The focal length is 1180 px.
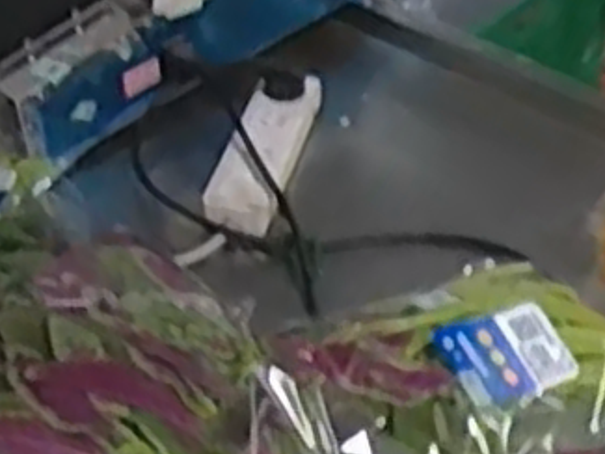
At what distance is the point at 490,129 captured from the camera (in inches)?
51.69

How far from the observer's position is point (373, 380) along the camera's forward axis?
73.1 cm

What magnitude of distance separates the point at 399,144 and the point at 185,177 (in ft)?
0.757

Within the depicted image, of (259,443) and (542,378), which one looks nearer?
(259,443)

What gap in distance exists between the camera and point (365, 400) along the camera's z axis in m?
0.710

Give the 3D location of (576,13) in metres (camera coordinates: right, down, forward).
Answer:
(0.439, -0.342, 1.894)

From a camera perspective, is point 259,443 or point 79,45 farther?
point 79,45

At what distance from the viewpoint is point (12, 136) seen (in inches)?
37.76

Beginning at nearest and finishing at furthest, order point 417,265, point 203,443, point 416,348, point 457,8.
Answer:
point 203,443 → point 416,348 → point 417,265 → point 457,8

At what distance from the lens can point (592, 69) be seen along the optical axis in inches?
80.04

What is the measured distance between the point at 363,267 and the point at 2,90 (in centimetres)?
33.2

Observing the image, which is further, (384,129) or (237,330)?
(384,129)

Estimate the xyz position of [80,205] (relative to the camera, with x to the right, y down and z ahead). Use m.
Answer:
(-0.189, -0.018, 1.009)

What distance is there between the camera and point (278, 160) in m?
0.981

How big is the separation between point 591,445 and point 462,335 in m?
0.108

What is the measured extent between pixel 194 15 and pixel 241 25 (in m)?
0.059

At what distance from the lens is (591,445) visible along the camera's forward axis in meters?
0.762

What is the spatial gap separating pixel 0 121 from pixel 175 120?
0.545ft

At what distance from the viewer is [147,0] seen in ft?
3.290

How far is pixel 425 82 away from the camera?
1.275 meters

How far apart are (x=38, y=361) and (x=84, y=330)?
3.3 centimetres

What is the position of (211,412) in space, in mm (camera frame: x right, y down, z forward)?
(-49, 100, 640)

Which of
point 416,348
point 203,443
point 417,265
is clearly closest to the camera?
point 203,443
